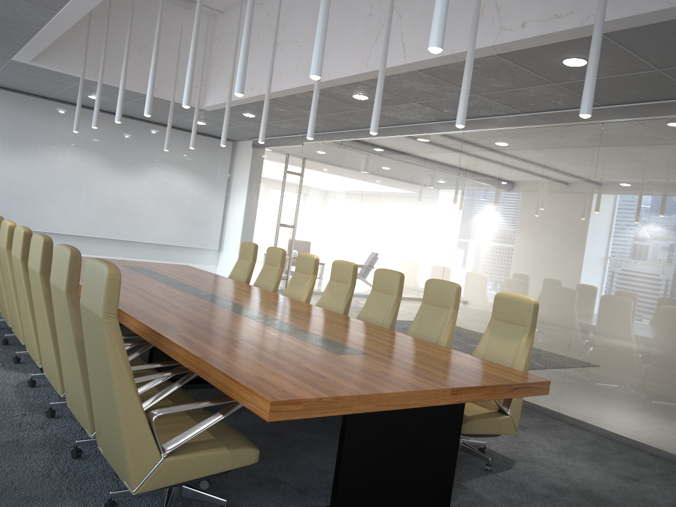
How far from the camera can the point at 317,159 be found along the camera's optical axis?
10.8 meters

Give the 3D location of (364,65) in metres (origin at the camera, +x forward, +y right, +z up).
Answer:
(6.39, 0.28, 2.05)

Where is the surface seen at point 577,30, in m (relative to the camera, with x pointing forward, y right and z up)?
(4.43, 1.81, 1.69)

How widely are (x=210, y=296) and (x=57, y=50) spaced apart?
4.89 m

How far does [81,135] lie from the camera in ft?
37.5

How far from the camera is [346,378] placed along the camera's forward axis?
3363mm

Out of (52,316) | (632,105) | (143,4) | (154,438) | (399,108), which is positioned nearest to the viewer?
(154,438)

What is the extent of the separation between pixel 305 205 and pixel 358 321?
219 inches

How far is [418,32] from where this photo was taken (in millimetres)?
5749

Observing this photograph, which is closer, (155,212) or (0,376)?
(0,376)

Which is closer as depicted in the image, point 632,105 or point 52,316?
point 52,316

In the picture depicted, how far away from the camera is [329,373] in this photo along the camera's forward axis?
3.42m

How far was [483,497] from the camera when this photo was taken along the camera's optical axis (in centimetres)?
416

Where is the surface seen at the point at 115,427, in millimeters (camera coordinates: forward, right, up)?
(2983, -1135, -886)

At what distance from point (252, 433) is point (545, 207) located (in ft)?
14.1

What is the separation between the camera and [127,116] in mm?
12013

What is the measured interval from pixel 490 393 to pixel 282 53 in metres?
5.67

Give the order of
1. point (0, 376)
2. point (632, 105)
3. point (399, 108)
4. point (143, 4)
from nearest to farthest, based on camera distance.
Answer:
point (0, 376)
point (632, 105)
point (399, 108)
point (143, 4)

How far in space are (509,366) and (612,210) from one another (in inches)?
95.1

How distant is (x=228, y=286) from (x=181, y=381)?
3502 mm

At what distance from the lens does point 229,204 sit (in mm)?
13504

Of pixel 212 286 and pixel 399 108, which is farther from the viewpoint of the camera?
pixel 399 108

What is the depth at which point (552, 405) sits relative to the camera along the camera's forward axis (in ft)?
21.7
